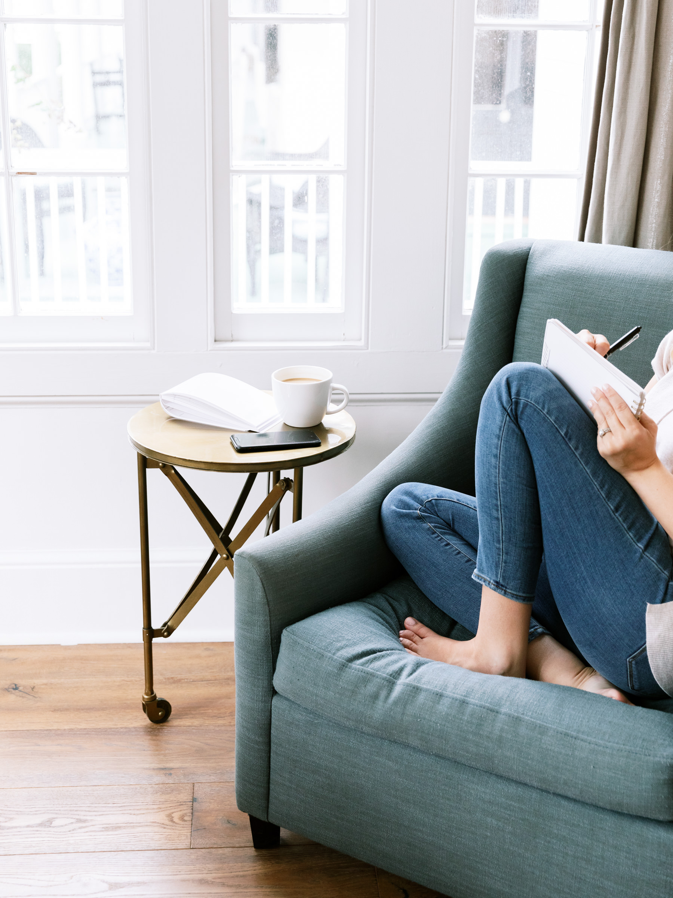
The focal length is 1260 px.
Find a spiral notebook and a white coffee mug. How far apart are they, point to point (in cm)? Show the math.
Spiral notebook: at (585, 368), depth: about 168.3 cm
White coffee mug: at (305, 394), depth: about 203.6 cm
Offset across the image: about 38.3 cm
Depth offset = 203.6 - 168.3 = 35.3 cm
Distance = sqrt(offset across the image^2 + depth offset^2) = sqrt(38.3^2 + 35.3^2) = 52.1 cm
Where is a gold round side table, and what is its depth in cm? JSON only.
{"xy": [214, 456], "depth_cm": 194.0}
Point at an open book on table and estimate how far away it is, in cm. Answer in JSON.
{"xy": [222, 403], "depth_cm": 206.3}
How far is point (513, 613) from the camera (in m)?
1.743
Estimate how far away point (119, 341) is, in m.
2.383
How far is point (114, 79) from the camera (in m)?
2.278
